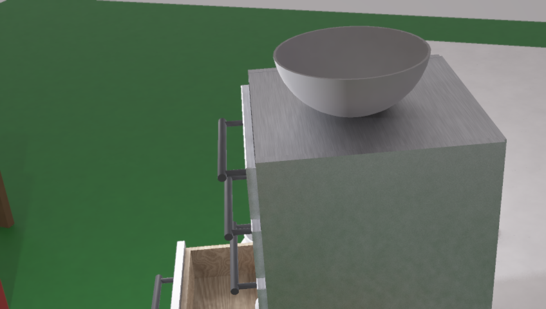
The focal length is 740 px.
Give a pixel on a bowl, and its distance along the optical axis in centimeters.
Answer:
[352, 62], 98.3 centimeters

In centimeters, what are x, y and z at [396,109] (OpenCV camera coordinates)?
(15.2, -5.5, 90.5)

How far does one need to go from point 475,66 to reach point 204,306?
1.370 metres

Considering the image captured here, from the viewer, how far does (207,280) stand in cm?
117.9

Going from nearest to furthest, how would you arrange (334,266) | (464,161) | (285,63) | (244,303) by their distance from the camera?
(464,161)
(334,266)
(285,63)
(244,303)

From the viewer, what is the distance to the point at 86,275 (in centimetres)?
286.6

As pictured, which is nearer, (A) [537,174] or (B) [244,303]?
(B) [244,303]

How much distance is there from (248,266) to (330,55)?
386mm

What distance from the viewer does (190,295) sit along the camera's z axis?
1108 millimetres

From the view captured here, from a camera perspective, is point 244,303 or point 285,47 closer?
point 285,47

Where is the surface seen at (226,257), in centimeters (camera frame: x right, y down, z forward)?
(-7.3, 16.3, 117.1)

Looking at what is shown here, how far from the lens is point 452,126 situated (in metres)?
0.854

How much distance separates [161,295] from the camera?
107.38 inches

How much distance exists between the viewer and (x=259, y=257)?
0.884 metres

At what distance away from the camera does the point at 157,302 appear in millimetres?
1078

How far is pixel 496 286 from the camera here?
1.276m

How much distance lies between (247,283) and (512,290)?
538mm

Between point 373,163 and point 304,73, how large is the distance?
0.200 meters
